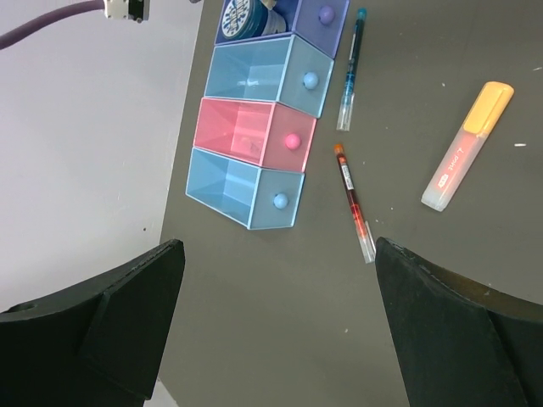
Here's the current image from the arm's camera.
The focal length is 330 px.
The approach-axis offset between the TCP and the purple bin at pixel (317, 20) is 32 cm.
The depth of the teal pen at pixel (348, 99) is 39 cm.
Along where the gripper points, the separation between its tips and the red pen at pixel (362, 228) is 13 cm.
With respect to the gripper tips, the lateral displacement of the teal pen at pixel (348, 99) is 8 cm to the right.
Seen from the wrist camera, the purple bin at pixel (317, 20) is offset from the fingertips by 4 cm to the right.
The side-to-side move that centers the gripper on the red pen at pixel (362, 228) is 9 cm to the right.
